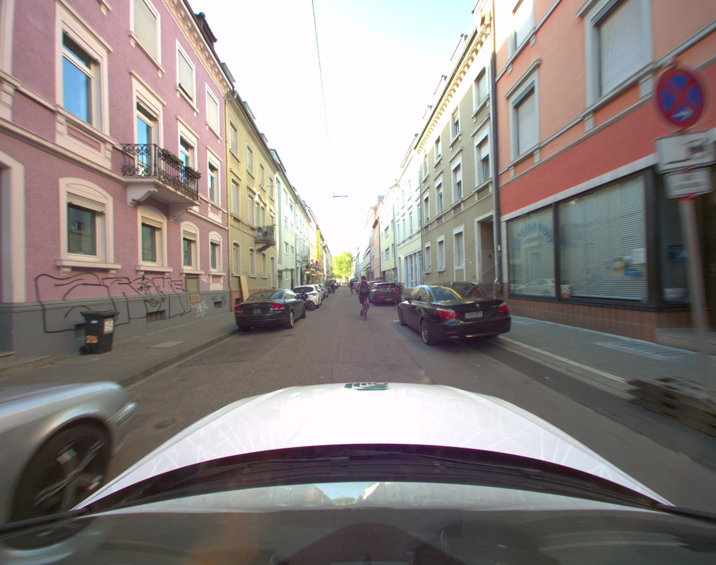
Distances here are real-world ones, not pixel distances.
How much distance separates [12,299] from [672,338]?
1207 cm

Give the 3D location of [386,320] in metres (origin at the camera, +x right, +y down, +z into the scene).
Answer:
(0.91, 1.53, 10.52)

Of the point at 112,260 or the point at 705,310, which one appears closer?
the point at 705,310

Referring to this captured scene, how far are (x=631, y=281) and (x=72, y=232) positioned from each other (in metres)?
12.2

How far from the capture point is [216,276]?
41.8 ft

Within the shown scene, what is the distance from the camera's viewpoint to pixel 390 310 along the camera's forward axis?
13828 mm

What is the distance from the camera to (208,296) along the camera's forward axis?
1174 cm

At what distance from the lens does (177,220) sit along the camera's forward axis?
32.1 ft

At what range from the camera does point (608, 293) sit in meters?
6.19

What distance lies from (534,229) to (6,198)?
12438 mm

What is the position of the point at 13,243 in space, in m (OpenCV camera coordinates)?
(-6.43, -0.68, 4.93)

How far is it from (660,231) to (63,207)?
40.4 ft

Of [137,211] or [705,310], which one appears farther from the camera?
[137,211]

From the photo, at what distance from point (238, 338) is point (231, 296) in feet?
22.6

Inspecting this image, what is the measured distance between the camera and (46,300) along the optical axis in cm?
537

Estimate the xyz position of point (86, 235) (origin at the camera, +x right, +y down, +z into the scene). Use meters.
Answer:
(-7.10, -1.16, 6.89)

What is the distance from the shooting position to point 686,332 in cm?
492

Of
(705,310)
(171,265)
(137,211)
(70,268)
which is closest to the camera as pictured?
(705,310)

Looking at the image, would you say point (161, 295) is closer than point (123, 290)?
No

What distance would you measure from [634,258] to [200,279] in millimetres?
13620

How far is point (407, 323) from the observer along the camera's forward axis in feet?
29.5

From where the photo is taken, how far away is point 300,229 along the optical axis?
3919cm

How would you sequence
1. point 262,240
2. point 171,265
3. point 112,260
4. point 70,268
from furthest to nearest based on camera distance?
point 262,240
point 171,265
point 112,260
point 70,268
